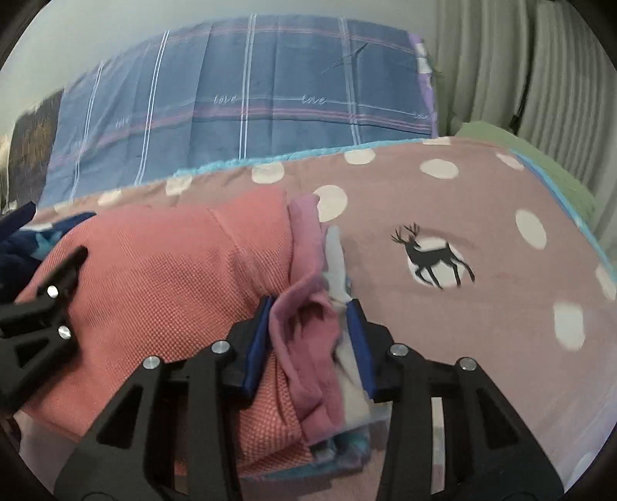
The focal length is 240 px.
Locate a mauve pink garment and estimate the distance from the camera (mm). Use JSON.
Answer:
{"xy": [308, 308], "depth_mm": 116}

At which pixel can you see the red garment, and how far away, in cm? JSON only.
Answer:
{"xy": [154, 285], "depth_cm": 9.4}

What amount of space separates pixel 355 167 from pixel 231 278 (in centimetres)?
35.6

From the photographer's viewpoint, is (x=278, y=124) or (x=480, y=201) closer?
(x=480, y=201)

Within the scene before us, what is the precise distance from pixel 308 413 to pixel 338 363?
2.8cm

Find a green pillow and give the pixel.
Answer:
(540,161)

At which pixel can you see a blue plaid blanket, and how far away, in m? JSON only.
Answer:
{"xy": [239, 96], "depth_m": 0.541}

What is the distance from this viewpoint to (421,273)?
22.1 centimetres

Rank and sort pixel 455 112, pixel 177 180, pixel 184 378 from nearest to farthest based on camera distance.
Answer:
pixel 184 378 < pixel 177 180 < pixel 455 112

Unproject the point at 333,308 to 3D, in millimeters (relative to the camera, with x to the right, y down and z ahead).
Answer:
(12, 31, 112)

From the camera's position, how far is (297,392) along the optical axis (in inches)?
2.94

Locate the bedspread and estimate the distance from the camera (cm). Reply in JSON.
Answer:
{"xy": [482, 216], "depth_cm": 25.3}

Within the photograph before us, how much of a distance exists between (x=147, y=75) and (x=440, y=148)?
0.849 m

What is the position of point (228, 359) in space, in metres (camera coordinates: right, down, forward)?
(-0.027, 0.039, 0.070)

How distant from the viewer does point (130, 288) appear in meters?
0.091

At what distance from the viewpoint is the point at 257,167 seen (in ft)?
1.561

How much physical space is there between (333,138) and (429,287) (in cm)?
51.4

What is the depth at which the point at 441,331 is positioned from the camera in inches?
6.24

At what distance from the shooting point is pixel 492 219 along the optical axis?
24.7 cm

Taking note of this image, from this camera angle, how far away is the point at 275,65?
543 millimetres

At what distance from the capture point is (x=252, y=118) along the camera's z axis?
55.4cm

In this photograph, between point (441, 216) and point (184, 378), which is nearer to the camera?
point (184, 378)
